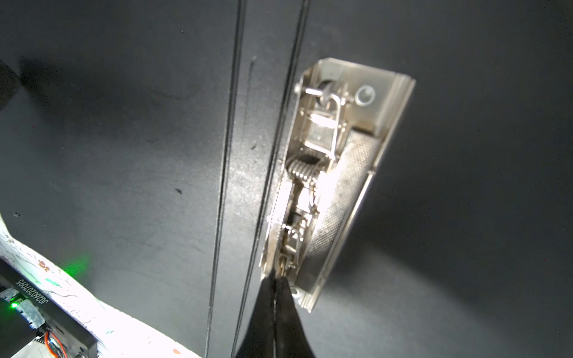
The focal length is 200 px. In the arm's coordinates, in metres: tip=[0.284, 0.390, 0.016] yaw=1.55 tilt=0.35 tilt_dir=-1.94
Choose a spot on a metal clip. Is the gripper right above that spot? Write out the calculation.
Metal clip: pixel (328, 173)
Spot straight below the gripper: (279, 279)
Error right in the picture ≈ 0.019 m
Error up in the picture ≈ 0.055 m
Picture right, in the arm's axes = (cos(yaw), sin(yaw)) = (cos(1.55), sin(1.55)) = (0.021, 1.000)
Picture up, in the arm's axes = (-sin(yaw), cos(yaw)) = (-1.000, 0.021)
Move = error right * picture right + error up * picture up = 0.019 * (0.021, 1.000) + 0.055 * (-1.000, 0.021) = (-0.055, 0.020) m
Target = tip + move = (0.284, 0.390) + (-0.055, 0.020) = (0.229, 0.410) m
Length of the move = sqrt((-0.055)^2 + 0.020^2) = 0.059 m
Lined up (within 0.02 m)? 0.059 >= 0.02, so no
